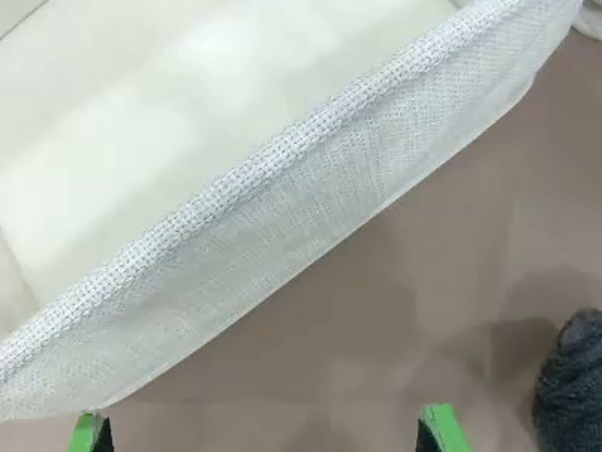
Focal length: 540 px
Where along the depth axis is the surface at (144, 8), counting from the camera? I'd estimate 27.0 centimeters.
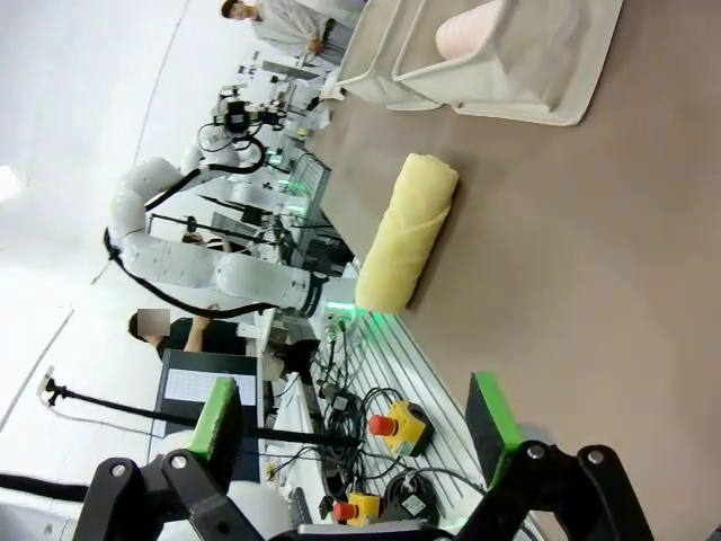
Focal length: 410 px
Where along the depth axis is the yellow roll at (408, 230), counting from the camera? I'd estimate 52.2 centimeters.
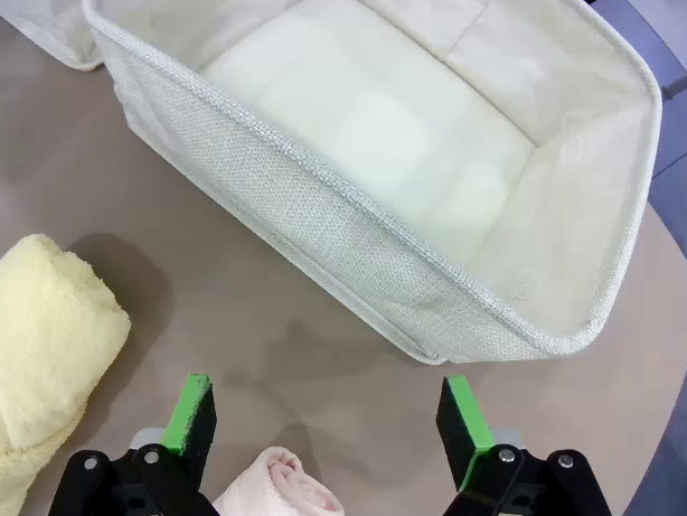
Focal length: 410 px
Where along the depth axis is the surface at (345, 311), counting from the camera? I'd estimate 24.9 centimeters.
